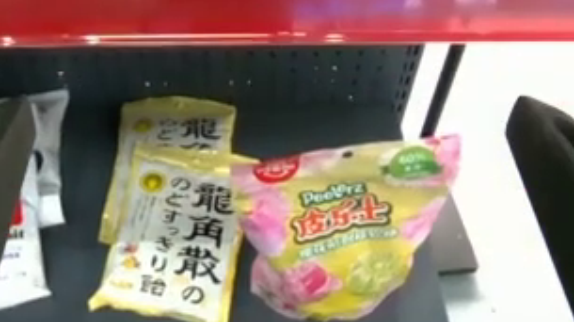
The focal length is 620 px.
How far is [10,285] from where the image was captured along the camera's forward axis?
57.2 centimetres

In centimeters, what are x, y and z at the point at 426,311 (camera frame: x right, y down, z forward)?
(13.2, 14.5, 61.5)

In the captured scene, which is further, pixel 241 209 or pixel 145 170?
pixel 145 170

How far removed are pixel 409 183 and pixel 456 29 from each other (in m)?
0.240

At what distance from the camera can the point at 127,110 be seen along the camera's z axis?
0.719m

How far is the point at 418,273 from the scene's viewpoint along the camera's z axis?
0.637 m

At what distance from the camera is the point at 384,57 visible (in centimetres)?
73.2

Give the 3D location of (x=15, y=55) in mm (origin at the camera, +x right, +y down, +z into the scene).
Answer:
(-309, -120, 676)

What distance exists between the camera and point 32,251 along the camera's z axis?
1.926ft

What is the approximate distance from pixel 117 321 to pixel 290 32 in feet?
1.358

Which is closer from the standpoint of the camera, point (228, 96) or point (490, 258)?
point (228, 96)

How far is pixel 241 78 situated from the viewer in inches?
28.85

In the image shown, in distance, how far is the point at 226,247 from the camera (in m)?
0.613

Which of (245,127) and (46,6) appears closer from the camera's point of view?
(46,6)

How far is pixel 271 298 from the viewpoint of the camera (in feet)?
1.924

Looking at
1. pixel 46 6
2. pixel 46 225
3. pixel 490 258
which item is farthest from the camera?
pixel 490 258

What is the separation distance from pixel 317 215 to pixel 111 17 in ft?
0.976

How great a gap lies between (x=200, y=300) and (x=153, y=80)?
0.279 metres

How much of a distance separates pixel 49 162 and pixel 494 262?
2.953ft

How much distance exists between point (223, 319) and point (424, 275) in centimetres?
20.6

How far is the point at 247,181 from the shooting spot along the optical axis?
468 millimetres

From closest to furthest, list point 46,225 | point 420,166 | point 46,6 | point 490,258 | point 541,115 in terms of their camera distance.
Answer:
1. point 541,115
2. point 46,6
3. point 420,166
4. point 46,225
5. point 490,258

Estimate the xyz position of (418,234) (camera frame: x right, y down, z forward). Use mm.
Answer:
(110, 62, 539)
